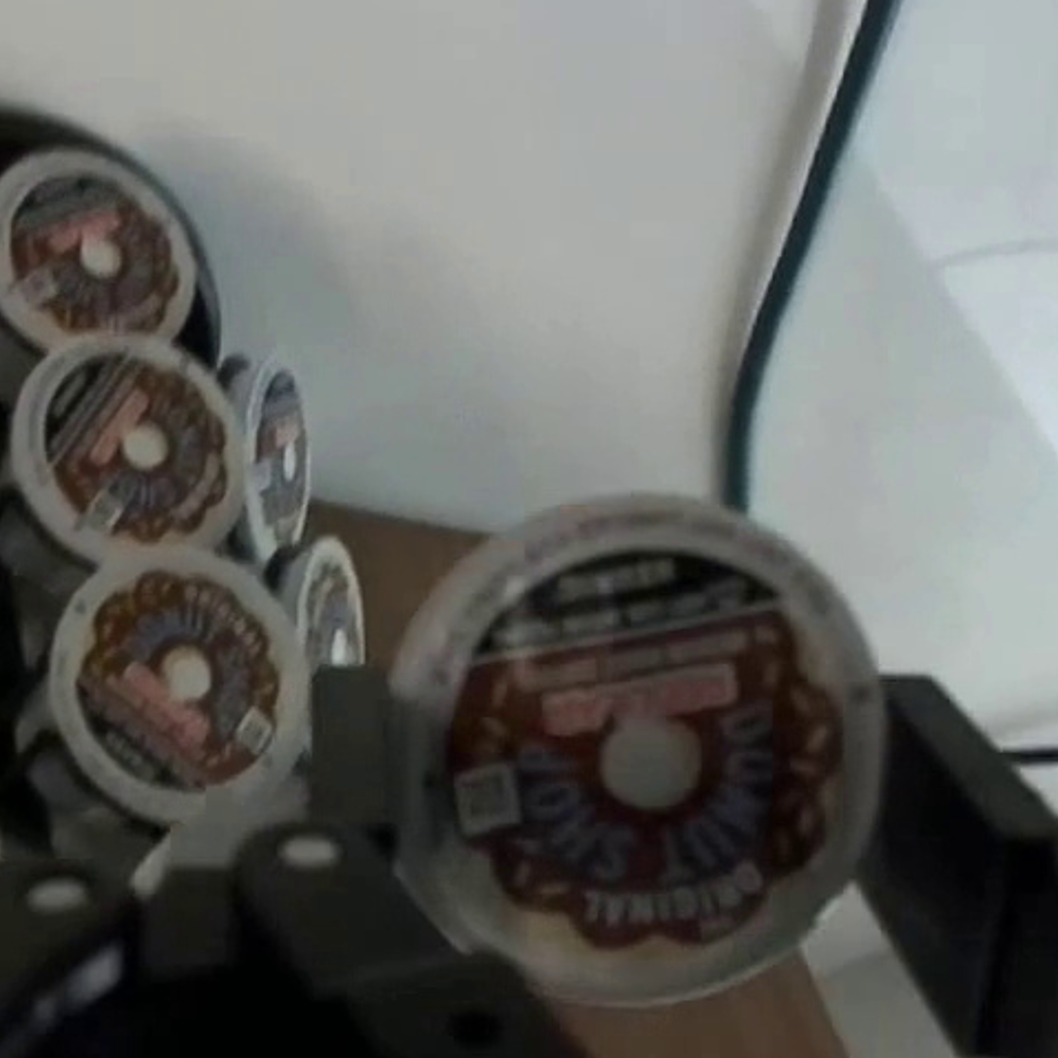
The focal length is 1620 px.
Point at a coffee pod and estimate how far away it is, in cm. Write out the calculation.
Location: (631, 673)
Endpoints: (628, 496), (652, 1003)
Size in the image = √((652 − 628)² + (1003 − 496)²) = 508 px
Real size ≈ 5.0 cm
Distance from the camera = focal length × real size / size in the image = 1620 × 5.0 / 508 = 15.9 cm
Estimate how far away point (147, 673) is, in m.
0.29
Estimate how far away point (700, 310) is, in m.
0.52
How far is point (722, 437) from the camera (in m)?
0.57
